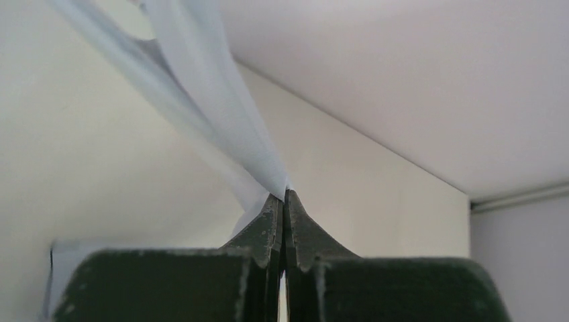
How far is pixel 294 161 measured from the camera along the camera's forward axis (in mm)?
566

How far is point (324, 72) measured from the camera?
1.838ft

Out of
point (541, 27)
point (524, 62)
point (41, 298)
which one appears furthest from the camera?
point (524, 62)

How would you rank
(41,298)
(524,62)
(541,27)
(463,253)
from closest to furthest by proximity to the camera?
1. (41,298)
2. (541,27)
3. (524,62)
4. (463,253)

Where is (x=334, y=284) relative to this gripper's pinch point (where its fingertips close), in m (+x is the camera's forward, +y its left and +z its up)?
(-0.119, -0.007, 0.004)

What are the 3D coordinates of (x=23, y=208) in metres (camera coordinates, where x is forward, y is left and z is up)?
(0.371, 0.342, -0.062)

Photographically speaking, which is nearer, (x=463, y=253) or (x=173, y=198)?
(x=173, y=198)

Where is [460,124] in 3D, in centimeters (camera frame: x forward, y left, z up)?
(56.6, -34.2, 7.2)

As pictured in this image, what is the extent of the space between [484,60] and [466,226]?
0.434 meters

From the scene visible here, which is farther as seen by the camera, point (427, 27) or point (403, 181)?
point (403, 181)

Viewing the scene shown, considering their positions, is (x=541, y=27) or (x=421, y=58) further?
(x=421, y=58)

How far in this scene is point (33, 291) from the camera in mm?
348

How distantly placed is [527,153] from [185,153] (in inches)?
25.98

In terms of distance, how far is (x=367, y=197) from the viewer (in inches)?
23.98

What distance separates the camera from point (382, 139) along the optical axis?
67.2 centimetres

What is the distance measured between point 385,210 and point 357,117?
0.210 metres

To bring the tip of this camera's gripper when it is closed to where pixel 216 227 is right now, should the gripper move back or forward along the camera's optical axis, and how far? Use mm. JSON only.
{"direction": "forward", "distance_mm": 314}

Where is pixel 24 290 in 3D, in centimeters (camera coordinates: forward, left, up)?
(34.5, 31.6, -15.5)

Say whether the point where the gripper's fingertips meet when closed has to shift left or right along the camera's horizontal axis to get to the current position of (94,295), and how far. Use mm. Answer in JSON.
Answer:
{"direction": "left", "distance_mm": 18}

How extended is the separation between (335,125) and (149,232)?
1.382 ft

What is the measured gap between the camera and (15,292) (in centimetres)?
34.2

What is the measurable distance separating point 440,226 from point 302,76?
1.526 feet

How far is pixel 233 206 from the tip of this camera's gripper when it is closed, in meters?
0.354

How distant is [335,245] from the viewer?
78 mm

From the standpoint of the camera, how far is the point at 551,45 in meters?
0.399

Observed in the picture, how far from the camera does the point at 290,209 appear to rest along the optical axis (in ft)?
0.362

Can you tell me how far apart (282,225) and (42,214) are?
0.429 meters
